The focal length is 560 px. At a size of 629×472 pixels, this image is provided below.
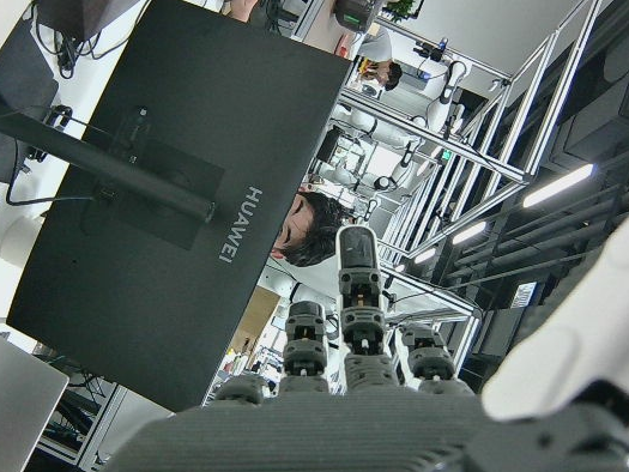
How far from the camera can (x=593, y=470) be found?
0.277 feet

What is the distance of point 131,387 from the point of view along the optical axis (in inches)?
29.32

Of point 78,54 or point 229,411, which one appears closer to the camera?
point 229,411

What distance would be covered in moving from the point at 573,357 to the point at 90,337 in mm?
756

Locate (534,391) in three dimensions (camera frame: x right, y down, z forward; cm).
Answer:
(3.9, 2.7, 9.8)

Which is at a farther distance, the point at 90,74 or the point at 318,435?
the point at 90,74

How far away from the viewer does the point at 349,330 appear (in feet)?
0.78

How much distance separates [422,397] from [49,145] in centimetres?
67.3

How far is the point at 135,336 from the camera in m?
0.75

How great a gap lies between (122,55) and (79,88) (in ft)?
0.51

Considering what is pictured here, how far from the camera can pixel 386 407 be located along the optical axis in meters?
0.12

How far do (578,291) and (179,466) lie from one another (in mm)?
81

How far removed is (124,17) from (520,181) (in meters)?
1.88

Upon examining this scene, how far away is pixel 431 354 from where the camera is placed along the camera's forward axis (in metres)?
0.21

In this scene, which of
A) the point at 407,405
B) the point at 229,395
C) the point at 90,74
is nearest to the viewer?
the point at 407,405

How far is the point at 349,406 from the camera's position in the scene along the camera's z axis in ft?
0.39

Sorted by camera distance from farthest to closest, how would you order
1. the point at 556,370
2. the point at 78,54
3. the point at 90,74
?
the point at 90,74, the point at 78,54, the point at 556,370

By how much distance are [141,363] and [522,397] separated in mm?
710

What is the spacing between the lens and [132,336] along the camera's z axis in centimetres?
74.7

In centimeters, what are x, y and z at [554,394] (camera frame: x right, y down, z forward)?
(4.1, 2.7, 9.6)

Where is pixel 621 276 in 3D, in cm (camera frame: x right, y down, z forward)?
(5.5, 0.7, 10.0)

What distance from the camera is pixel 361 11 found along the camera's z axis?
273.2 centimetres

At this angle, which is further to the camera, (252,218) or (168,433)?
(252,218)
